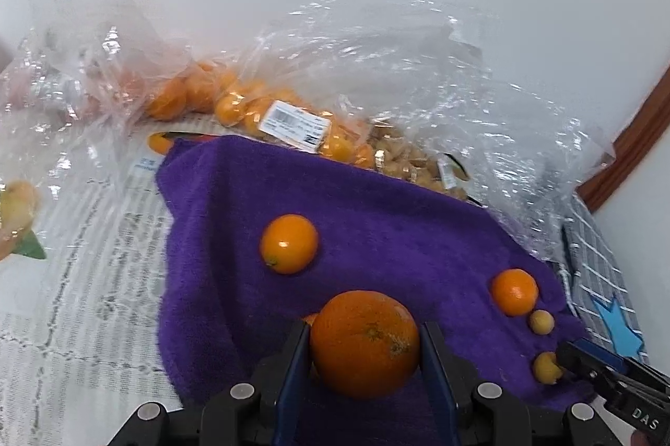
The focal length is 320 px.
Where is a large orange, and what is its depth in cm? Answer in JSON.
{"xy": [365, 337], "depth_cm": 10.5}
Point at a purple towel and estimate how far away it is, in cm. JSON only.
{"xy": [428, 250], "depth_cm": 27.4}
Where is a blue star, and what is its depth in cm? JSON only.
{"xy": [626, 341], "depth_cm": 33.5}
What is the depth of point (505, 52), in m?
0.36
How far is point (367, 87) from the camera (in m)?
0.32
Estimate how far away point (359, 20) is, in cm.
28.4
